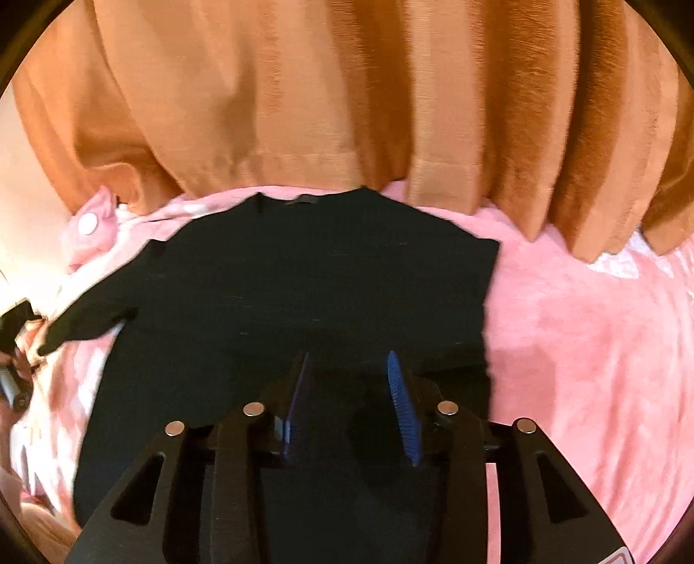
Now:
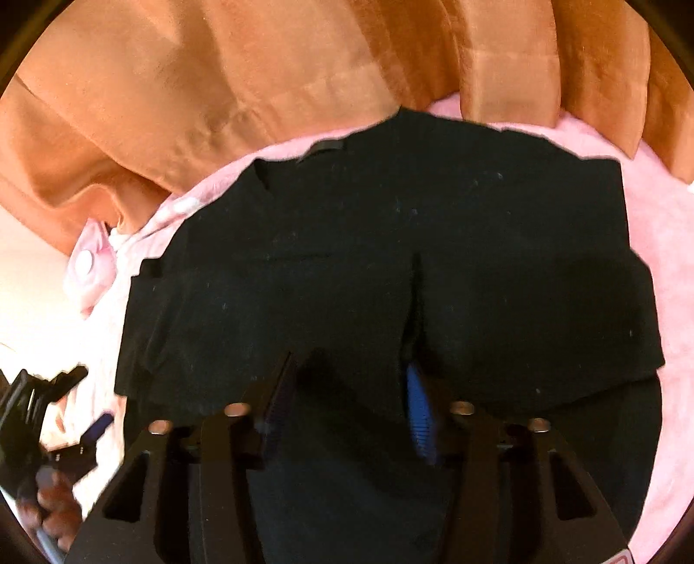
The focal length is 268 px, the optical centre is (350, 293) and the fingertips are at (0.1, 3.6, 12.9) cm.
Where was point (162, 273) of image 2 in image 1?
[162, 256]
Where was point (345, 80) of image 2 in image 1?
[331, 159]
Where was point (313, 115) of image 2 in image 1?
[304, 175]
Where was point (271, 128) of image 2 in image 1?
[274, 173]
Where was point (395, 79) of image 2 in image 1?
[365, 164]
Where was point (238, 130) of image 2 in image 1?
[251, 167]
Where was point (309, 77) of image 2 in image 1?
[309, 149]
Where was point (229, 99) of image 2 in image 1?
[252, 144]
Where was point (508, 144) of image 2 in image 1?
[429, 224]
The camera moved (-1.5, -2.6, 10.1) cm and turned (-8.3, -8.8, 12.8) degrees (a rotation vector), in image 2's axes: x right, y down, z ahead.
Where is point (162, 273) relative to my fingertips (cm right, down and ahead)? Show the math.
Match in image 1: (162, 256)
Lens distortion: too large to triangulate
Depth ≈ 25.2 cm
Right of the camera ≈ -21.6 cm
Down from the camera ≈ -2.3 cm
From the fingertips = (right, down, depth) - fingertips = (-21.6, -2.3, 25.2) - (0.1, 3.6, 12.9) = (-21.7, -5.9, 12.3) cm
If I closed now, would that point be between the fingertips? no
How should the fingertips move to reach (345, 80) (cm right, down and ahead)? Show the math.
Match in image 1: (331, 159)
Lens distortion: too large to triangulate
Depth ≈ 16.5 cm
Right of the camera ≈ -0.4 cm
Down from the camera ≈ -17.1 cm
From the fingertips = (right, down, depth) - fingertips = (-0.4, -17.1, 16.5) - (0.1, 3.6, 12.9) = (-0.5, -20.7, 3.6) cm
If I closed now, would that point be between the fingertips? no
